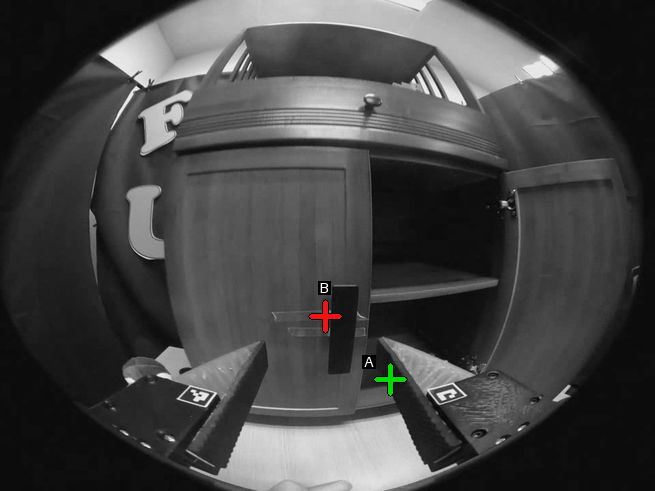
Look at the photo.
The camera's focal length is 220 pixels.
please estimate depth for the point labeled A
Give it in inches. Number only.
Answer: 4.3
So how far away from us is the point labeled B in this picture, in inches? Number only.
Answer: 10.1
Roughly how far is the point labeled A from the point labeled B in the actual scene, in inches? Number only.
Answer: 6.0
